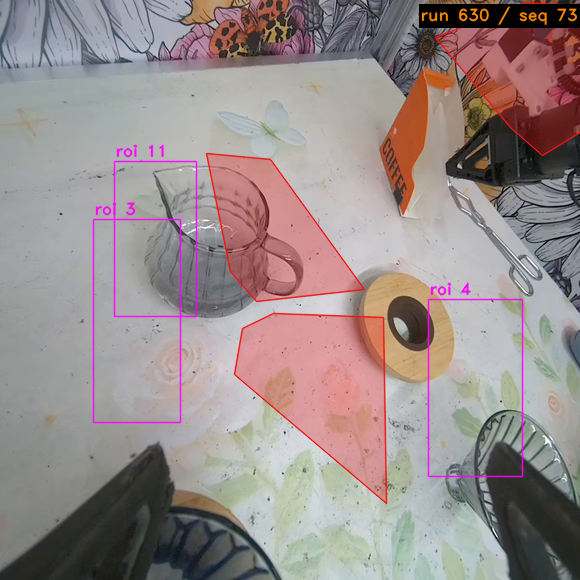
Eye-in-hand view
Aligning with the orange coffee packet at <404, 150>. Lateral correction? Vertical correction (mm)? For the TCP to aim directly at the orange coffee packet at <404, 150>, the required in-plane correction is 111 millimeters right and 33 millimeters up.
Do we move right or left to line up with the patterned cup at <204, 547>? Relative to the gripper, the patterned cup at <204, 547> is on the left.
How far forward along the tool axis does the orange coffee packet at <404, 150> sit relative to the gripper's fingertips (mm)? The approach-axis offset between the TCP and the orange coffee packet at <404, 150> is 425 millimeters.
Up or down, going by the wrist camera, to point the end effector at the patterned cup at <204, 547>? Aiming the end effector at the patterned cup at <204, 547> requires, in the camera image, a move down.
